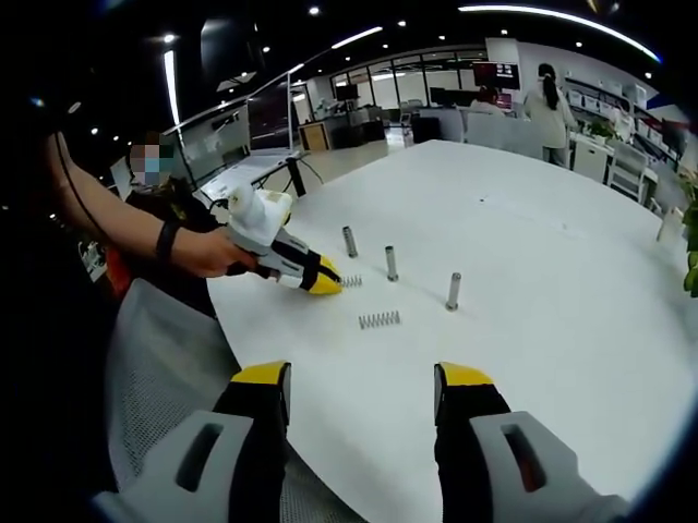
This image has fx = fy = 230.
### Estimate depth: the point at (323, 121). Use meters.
4.259 m.

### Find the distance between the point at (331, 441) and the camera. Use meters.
0.188 m.

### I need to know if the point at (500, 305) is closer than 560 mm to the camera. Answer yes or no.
Yes.

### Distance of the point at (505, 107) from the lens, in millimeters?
1976 mm.

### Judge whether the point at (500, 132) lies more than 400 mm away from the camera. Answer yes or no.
Yes.

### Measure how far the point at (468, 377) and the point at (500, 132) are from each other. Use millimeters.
1359 mm.

